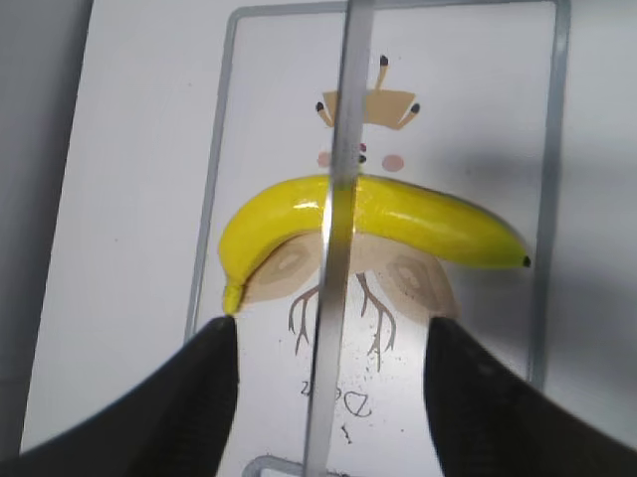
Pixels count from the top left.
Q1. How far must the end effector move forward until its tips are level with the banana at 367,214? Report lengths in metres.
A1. 0.156 m

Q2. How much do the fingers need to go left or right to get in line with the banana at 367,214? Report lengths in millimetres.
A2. right by 23 mm

